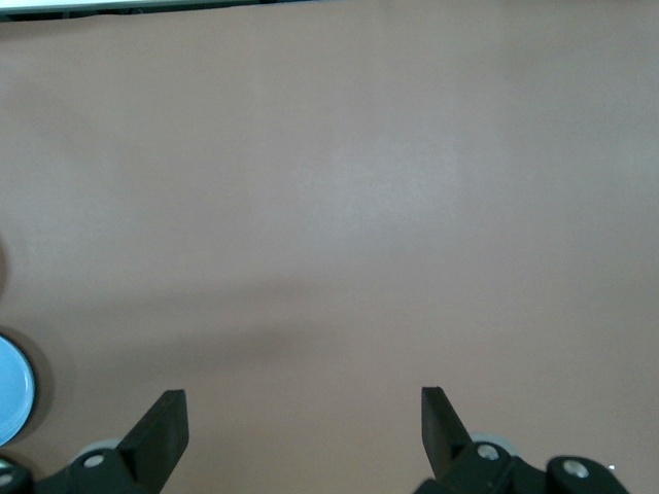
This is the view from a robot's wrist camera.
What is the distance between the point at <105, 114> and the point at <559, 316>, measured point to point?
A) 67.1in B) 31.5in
B
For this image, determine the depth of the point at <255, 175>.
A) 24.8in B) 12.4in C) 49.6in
A
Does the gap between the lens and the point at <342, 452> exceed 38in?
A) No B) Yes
A
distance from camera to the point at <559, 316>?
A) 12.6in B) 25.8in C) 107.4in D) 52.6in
B
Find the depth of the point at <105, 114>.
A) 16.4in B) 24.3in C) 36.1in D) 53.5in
B
